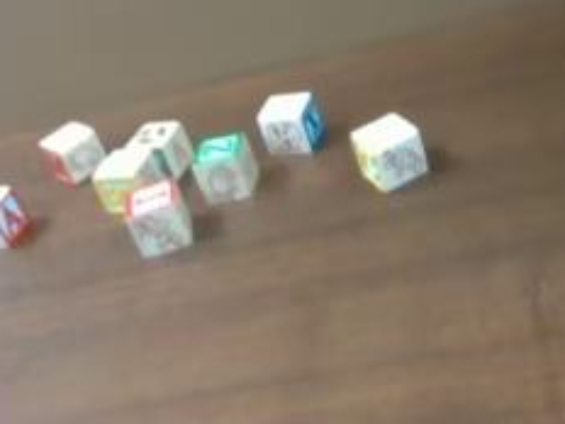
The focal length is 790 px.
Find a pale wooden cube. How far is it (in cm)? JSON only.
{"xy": [159, 220], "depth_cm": 45.0}
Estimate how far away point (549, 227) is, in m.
0.394
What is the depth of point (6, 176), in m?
0.594
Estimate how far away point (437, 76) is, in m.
0.564
